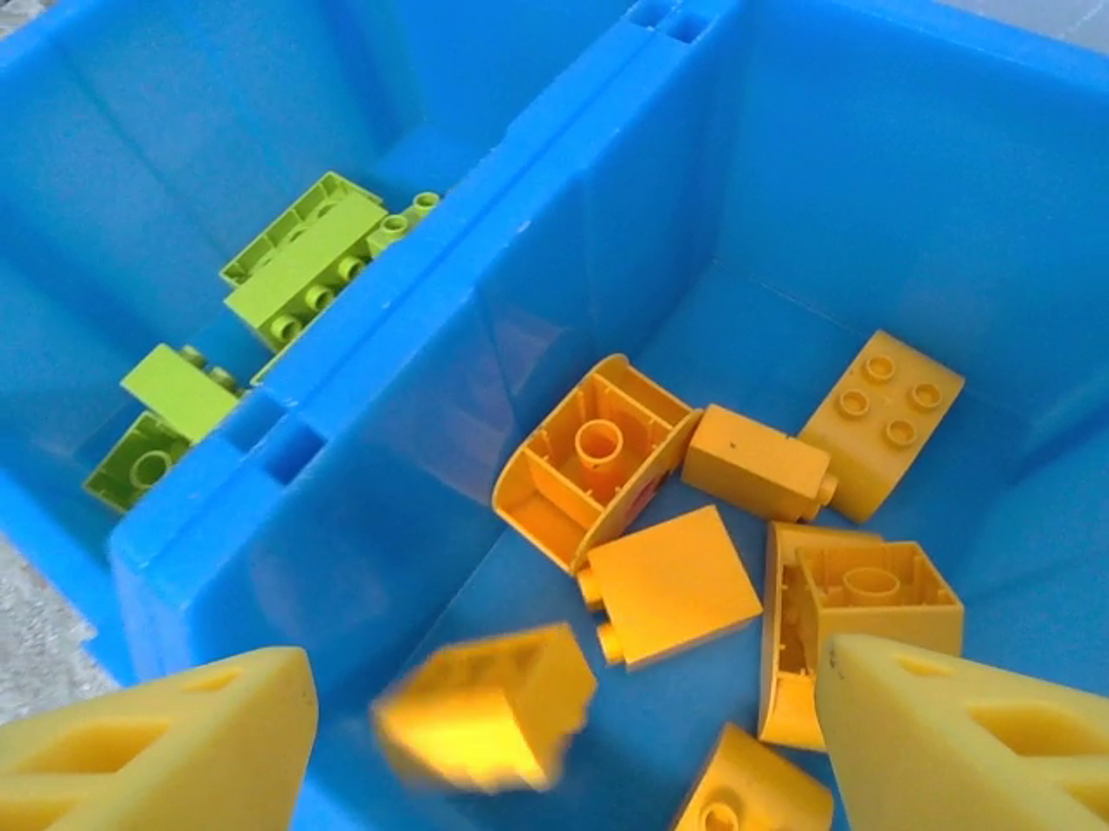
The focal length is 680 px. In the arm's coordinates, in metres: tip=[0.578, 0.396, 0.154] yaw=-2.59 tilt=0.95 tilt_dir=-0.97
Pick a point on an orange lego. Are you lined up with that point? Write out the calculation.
Orange lego: at (891, 399)
Where the gripper would land, going straight down: (596, 732)
Error right in the picture: about 0.099 m
Error up in the picture: about 0.093 m
Picture right, in the arm's axes = (cos(yaw), sin(yaw)) = (cos(-2.59), sin(-2.59)) = (-0.852, -0.524)
Picture up, in the arm's axes = (-sin(yaw), cos(yaw)) = (0.524, -0.852)
Move = error right * picture right + error up * picture up = 0.099 * (-0.852, -0.524) + 0.093 * (0.524, -0.852) = (-0.036, -0.131) m
Goal = tip + move = (0.578, 0.396) + (-0.036, -0.131) = (0.542, 0.265) m
Length of the move = sqrt((-0.036)^2 + (-0.131)^2) = 0.136 m
Lined up (within 0.02 m)? 0.136 >= 0.02, so no
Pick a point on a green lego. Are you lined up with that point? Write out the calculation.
Green lego: at (151, 445)
Where the gripper would land, going straight down: (596, 732)
Error right in the picture: about -0.145 m
Error up in the picture: about 0.089 m
Picture right, in the arm's axes = (cos(yaw), sin(yaw)) = (cos(-2.59), sin(-2.59)) = (-0.852, -0.524)
Picture up, in the arm's axes = (-sin(yaw), cos(yaw)) = (0.524, -0.852)
Move = error right * picture right + error up * picture up = -0.145 * (-0.852, -0.524) + 0.089 * (0.524, -0.852) = (0.170, 0.000) m
Goal = tip + move = (0.578, 0.396) + (0.170, 0.000) = (0.748, 0.396) m
Length of the move = sqrt(0.170^2 + 0.000^2) = 0.170 m
Lined up (within 0.02 m)? 0.170 >= 0.02, so no
